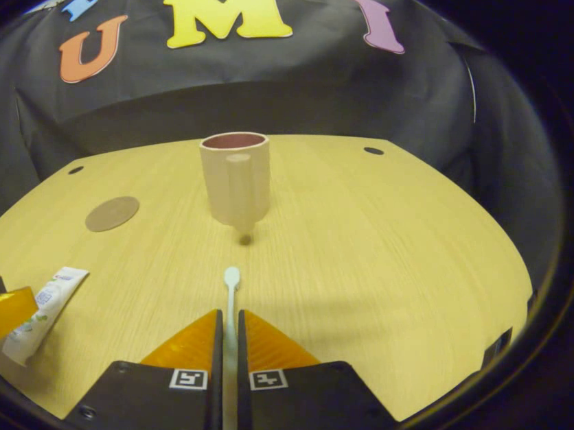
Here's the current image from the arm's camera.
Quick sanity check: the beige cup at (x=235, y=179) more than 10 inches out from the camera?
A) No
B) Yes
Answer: A
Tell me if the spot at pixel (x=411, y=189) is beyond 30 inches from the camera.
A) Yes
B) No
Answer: B
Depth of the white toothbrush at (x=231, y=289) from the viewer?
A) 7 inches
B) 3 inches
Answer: A
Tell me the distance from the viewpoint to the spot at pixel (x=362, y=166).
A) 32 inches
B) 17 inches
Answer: B
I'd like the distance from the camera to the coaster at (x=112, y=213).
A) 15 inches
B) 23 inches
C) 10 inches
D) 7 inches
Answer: C
